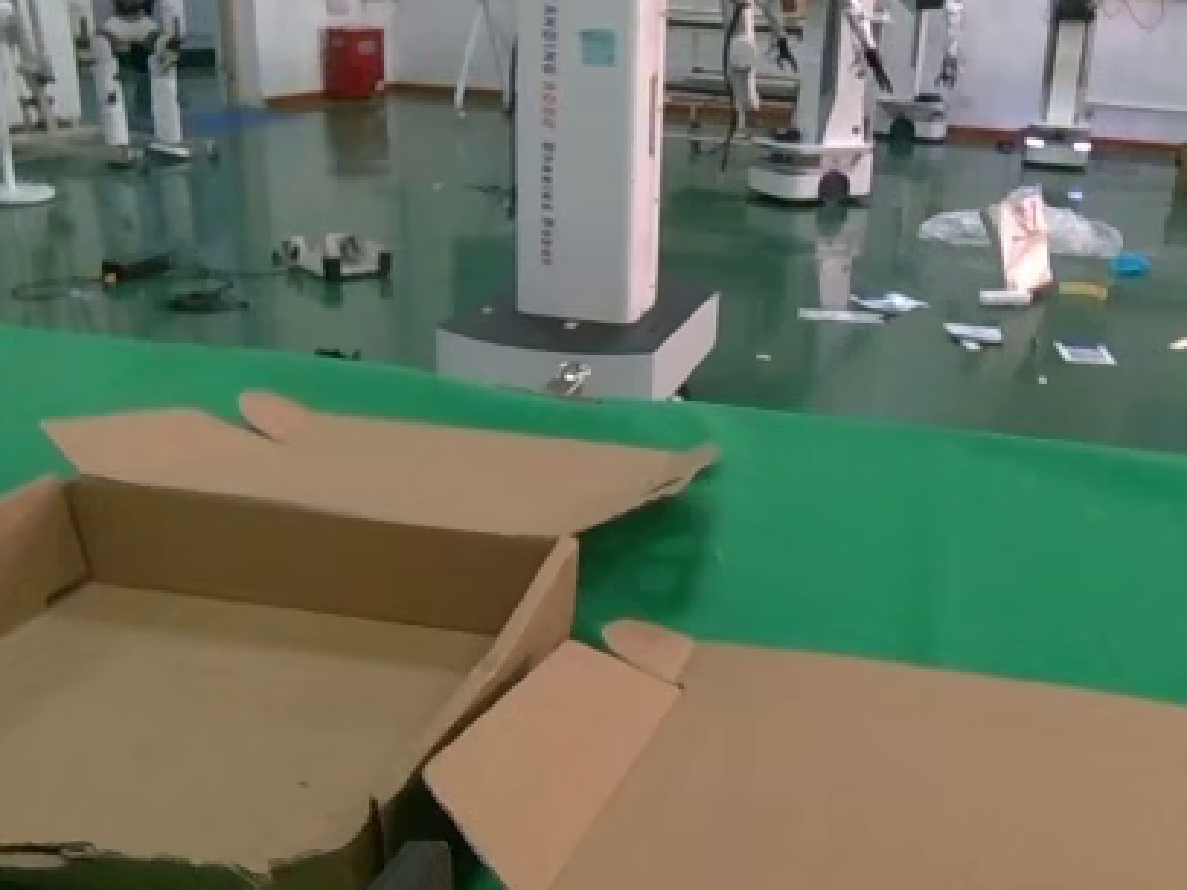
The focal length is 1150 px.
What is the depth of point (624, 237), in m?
2.595
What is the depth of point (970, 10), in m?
6.703
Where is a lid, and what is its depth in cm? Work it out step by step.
Location: (411, 472)
Edges: (48, 423), (660, 497)
Size in pixels = √((660 - 48)² + (497 - 423)²) = 616 px
True size ≈ 30.5 cm
Depth = focal length · true size / size in pixels = 1150 · 30.5 / 616 = 56.9 cm
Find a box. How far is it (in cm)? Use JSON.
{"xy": [164, 682], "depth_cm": 46.0}
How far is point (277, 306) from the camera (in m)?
3.648
